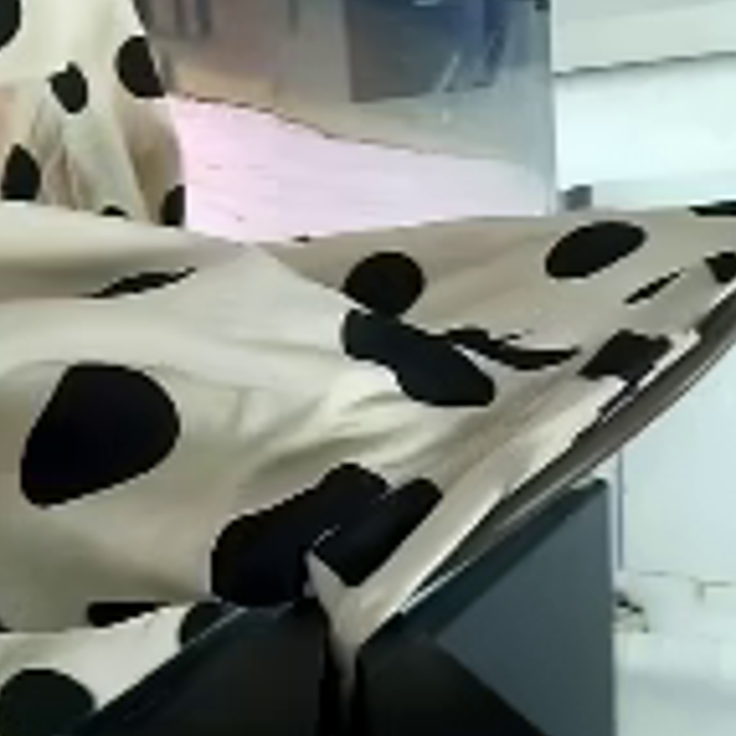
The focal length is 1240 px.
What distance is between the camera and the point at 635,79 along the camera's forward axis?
8.092 feet

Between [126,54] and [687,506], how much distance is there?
214.9 centimetres

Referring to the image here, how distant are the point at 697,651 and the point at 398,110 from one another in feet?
6.489

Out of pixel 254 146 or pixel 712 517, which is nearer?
pixel 254 146

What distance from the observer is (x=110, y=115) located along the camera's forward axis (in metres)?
0.562

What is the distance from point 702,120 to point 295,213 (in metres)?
1.857

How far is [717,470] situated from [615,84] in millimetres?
797

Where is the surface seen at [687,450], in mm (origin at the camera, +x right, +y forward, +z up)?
(643, 2511, -167)

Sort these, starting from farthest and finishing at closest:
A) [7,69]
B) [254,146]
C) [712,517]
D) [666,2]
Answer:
[712,517]
[666,2]
[254,146]
[7,69]

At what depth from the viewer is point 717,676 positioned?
8.335 ft

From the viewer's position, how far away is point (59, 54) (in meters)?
0.515

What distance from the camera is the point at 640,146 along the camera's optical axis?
8.152 ft

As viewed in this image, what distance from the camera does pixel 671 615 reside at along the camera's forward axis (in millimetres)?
2584

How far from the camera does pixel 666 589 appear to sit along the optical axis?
2580mm

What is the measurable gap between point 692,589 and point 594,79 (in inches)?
41.58

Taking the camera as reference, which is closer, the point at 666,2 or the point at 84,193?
the point at 84,193

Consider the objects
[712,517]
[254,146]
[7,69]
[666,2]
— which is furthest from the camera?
[712,517]

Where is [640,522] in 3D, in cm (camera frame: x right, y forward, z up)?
(56.6, 257.8, -32.2)

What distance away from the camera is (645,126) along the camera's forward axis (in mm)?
2475

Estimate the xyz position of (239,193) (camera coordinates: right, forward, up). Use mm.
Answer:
(-73, 698, 99)

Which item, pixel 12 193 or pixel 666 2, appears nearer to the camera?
pixel 12 193

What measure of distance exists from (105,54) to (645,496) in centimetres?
216.0

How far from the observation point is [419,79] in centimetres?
88.2
